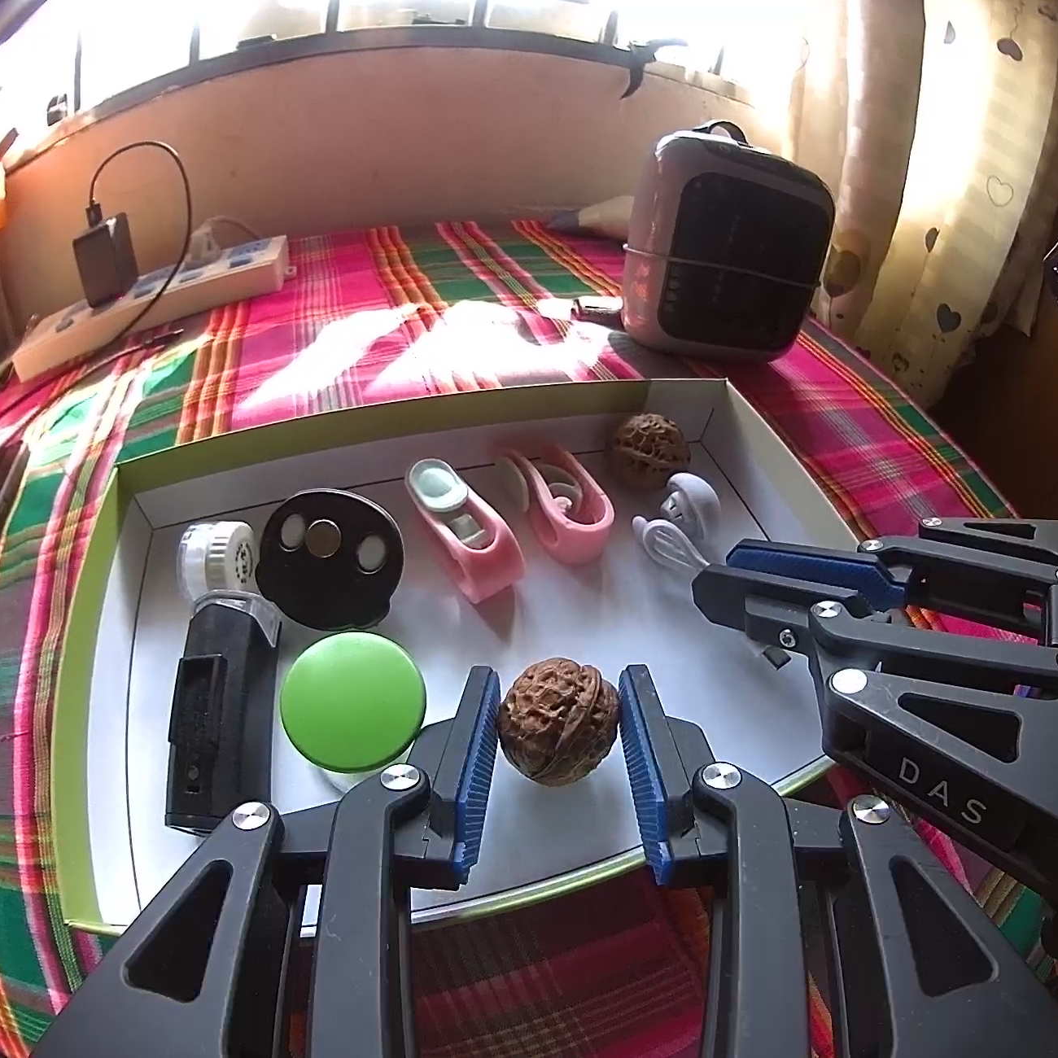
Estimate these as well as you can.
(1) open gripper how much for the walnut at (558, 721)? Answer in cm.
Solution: 2.7
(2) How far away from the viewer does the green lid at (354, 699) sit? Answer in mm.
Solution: 98
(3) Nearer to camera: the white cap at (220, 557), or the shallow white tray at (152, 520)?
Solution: white cap
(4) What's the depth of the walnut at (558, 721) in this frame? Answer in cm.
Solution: 10.6
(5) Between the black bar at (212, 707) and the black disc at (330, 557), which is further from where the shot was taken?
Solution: black disc
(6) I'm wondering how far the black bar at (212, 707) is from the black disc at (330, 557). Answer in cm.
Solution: 5.5
